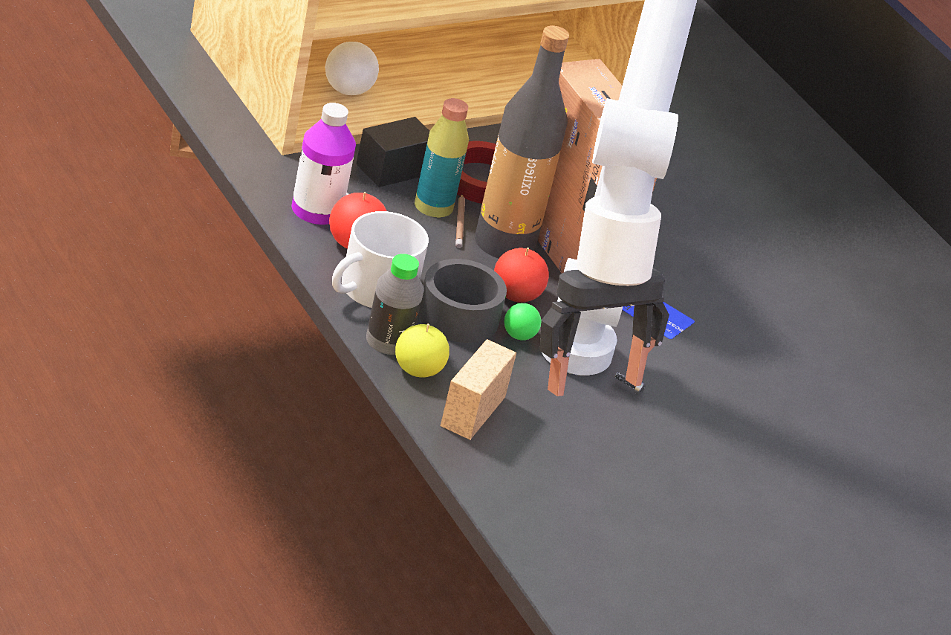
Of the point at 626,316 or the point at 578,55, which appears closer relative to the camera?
the point at 626,316

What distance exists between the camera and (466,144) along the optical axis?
9.992ft

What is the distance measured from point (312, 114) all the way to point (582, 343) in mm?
528

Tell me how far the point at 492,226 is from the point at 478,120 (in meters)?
0.274

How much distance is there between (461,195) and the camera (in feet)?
10.275

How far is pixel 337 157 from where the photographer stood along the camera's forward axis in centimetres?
298.0

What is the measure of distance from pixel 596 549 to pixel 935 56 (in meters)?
0.920

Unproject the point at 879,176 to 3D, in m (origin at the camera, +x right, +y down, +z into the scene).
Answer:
(0.536, -0.187, 3.359)

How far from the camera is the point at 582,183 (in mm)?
2975

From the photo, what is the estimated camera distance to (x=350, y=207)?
297.1 centimetres

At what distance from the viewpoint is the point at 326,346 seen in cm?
404.4

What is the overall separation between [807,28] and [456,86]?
1.655 feet

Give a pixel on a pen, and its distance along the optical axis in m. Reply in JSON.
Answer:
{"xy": [460, 222], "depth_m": 3.080}

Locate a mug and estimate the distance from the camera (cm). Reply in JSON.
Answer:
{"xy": [377, 252], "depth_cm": 298.5}

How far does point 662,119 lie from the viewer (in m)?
2.430

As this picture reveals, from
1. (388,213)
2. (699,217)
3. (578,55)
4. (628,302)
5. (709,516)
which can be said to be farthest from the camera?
(578,55)

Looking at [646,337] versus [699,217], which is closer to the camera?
[646,337]

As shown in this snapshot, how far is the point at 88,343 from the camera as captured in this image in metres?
3.938

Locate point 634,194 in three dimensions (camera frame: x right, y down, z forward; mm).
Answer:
(154, -119, 2448)
